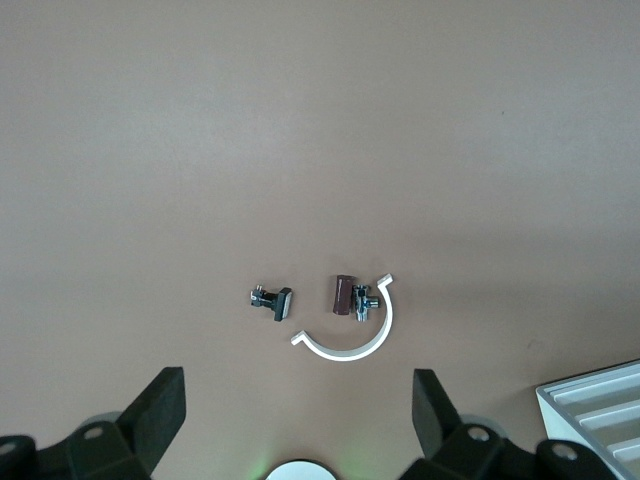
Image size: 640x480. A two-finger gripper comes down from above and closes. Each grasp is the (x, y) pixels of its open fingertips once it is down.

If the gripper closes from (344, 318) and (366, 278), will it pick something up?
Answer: Yes

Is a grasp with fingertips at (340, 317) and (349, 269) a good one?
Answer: Yes

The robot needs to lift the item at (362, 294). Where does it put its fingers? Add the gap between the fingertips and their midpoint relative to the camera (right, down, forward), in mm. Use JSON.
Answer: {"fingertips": [[348, 318], [363, 278]], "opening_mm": 74, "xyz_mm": [54, 90, 644]}

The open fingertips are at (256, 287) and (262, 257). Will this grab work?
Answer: No

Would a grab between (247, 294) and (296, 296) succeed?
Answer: Yes

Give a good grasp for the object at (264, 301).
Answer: [[271, 280], [272, 327]]

